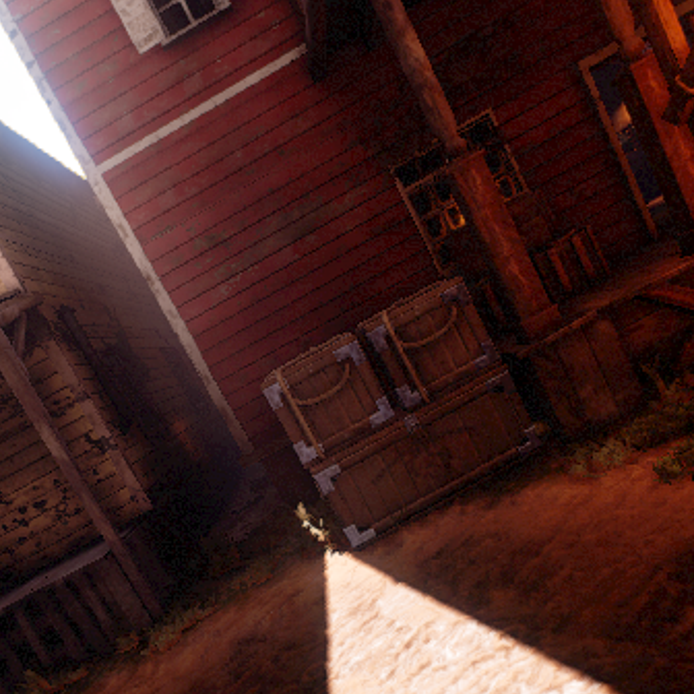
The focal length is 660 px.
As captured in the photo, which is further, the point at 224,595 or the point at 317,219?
the point at 317,219

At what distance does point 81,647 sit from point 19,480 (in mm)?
2782

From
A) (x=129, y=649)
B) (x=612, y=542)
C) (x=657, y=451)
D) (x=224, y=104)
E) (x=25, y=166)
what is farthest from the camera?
(x=25, y=166)

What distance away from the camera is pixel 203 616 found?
6.27 m

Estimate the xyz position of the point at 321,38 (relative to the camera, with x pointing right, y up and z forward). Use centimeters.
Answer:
(-29, 314, 763)

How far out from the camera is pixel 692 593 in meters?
3.06

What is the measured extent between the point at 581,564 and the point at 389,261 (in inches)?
218

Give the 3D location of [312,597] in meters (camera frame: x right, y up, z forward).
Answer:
(-0.29, -2.15, 5.36)

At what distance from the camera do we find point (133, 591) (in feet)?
21.8

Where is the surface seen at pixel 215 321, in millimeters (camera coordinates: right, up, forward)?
(-1707, 278, 8671)

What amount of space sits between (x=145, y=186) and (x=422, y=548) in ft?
19.2

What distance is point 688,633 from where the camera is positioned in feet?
9.14

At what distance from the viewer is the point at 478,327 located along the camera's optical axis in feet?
20.4

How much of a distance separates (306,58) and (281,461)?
4.98 metres

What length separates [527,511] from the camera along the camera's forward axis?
5002 mm

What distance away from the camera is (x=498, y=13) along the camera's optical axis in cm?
881

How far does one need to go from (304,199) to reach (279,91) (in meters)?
1.27

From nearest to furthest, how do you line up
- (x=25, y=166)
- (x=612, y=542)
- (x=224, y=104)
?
(x=612, y=542) < (x=224, y=104) < (x=25, y=166)

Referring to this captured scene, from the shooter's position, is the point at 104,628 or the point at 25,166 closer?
the point at 104,628

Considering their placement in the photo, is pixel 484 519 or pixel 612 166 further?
pixel 612 166

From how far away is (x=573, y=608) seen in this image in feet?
11.1

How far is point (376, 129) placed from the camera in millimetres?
8744

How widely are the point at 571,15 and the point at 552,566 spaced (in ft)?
23.8
